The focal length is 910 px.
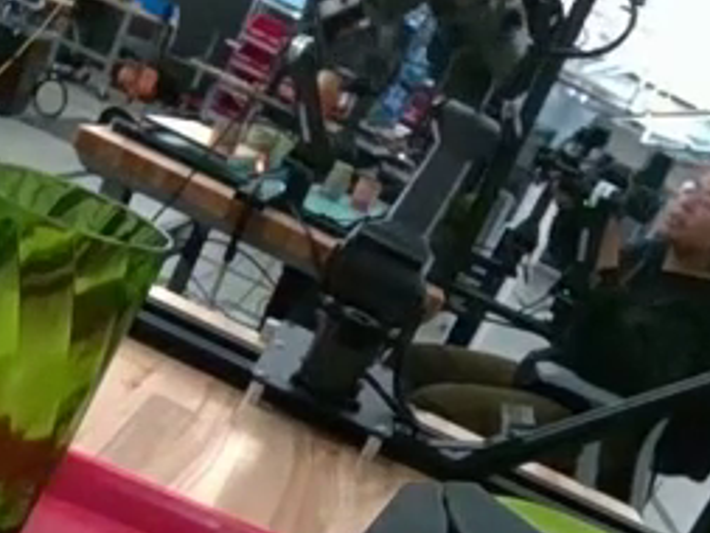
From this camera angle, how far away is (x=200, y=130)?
211.4cm

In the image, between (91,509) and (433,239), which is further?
(433,239)

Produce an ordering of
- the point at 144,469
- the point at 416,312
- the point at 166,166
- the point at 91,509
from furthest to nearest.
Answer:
the point at 166,166
the point at 416,312
the point at 144,469
the point at 91,509

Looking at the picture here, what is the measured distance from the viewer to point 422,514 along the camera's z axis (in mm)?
92

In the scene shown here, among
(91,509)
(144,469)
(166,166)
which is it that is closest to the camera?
(91,509)

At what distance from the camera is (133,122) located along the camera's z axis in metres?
1.957

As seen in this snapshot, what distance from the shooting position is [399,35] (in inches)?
23.30

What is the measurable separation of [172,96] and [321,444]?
520.2 cm

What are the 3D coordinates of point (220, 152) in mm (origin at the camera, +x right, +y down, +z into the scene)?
(-293, -242, 2026)

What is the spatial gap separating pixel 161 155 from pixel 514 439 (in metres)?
1.285

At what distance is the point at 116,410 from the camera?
61.4 centimetres

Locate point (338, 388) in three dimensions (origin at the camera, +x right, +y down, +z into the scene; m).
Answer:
(-0.014, 0.104, 0.763)

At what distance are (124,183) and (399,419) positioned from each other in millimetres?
1176

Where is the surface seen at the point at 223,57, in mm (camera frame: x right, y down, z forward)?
(-792, -1238, 5638)

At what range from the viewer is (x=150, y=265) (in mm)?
397

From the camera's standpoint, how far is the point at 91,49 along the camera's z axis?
562.4 centimetres

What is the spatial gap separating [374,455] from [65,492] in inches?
13.03

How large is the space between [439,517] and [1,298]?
318 mm

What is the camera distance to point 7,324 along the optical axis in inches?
14.66

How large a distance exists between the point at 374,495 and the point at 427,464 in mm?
106

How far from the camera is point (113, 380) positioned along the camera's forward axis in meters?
0.659

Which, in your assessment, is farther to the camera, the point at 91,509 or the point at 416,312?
the point at 416,312
